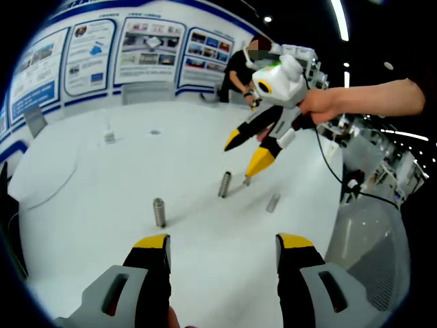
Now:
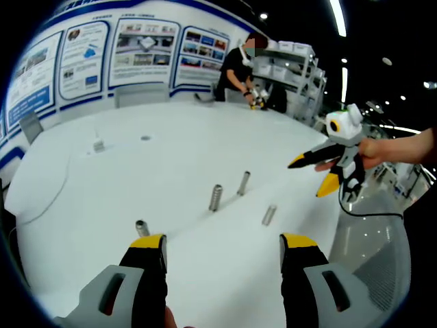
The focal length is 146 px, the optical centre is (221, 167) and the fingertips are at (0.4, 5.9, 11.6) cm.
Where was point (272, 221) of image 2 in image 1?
[276, 209]
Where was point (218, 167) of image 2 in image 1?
[225, 160]
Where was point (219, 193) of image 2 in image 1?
[228, 180]
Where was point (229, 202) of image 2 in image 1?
[237, 190]
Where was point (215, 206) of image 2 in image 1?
[224, 193]
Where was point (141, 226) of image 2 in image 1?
[159, 203]
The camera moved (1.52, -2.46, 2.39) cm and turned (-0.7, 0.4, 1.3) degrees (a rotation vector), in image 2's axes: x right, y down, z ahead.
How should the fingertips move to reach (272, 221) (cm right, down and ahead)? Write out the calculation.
Same point in image 1: (276, 209)
Lens distortion: too large to triangulate
Depth ≈ 26.0 cm
Right of the camera ≈ 10.1 cm
Down from the camera ≈ 10.5 cm
Offset = (right, down, depth) - fingertips = (10.1, 10.5, 26.0) - (0.4, 5.9, 11.6) = (9.7, 4.6, 14.4) cm
Between the fingers? no
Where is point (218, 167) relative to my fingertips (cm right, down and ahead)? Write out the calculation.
Same point in image 1: (225, 160)
Lens distortion: small
Corrected for the turn = (225, 160) rotated by (0.7, -0.4, -1.3) degrees = (224, 158)
Disparity in y = 158 - 167 = -9 px, too small to triangulate
Depth ≈ 37.7 cm
Right of the camera ≈ -0.6 cm
Down from the camera ≈ 0.0 cm
Offset = (right, down, depth) - fingertips = (-0.6, 0.0, 37.7) - (0.4, 5.9, 11.6) = (-1.0, -5.9, 26.1) cm
Between the fingers? no
